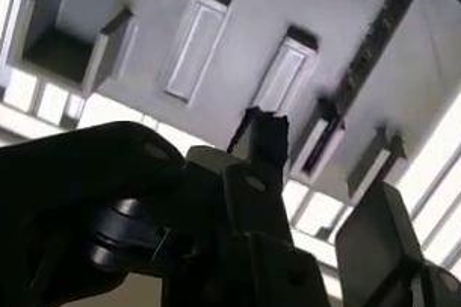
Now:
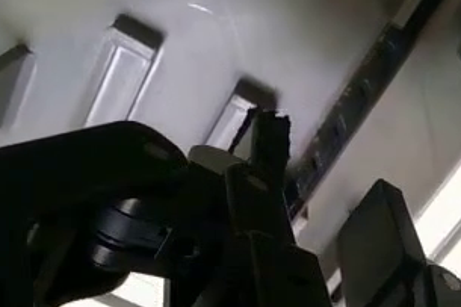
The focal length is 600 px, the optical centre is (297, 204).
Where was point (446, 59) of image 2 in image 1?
[444, 0]
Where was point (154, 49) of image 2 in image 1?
[226, 6]
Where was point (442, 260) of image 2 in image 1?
[451, 168]
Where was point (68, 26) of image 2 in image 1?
out of view
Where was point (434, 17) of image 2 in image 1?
out of view
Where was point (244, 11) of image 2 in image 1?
out of view
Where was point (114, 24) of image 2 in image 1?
out of view
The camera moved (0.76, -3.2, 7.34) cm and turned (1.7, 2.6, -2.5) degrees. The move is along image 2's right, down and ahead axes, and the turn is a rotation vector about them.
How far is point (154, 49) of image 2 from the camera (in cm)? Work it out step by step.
Same point in image 1: (226, 6)
Lens distortion: small
Corrected for the turn = (226, 6) rotated by (-1.7, -2.6, 2.5) degrees = (207, 21)
Shift in x = 207 - 154 = 53 px
Pixels from centre = 207 - 297 = -90 px
Depth = (focal length * move right - pixels from centre * move ahead) / shift = (600 * 0.76 - (-90) * 7.34) / 53 = (456 - (-660.6)) / 53 = 1116.6 / 53 = 21.1 cm
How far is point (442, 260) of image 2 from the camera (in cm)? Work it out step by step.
Same point in image 1: (451, 168)
Lens distortion: small
Corrected for the turn = (451, 168) rotated by (-1.7, -2.6, 2.5) degrees = (423, 192)
Shift in y = 192 - 260 = -68 px
Pixels from centre = 192 - 204 = -12 px
Depth = (focal length * move down - pixels from centre * move ahead) / shift = (600 * (-3.2) - (-12) * 7.34) / (-68) = (-1920 - (-88.08)) / (-68) = -1831.92 / (-68) = 26.9 cm
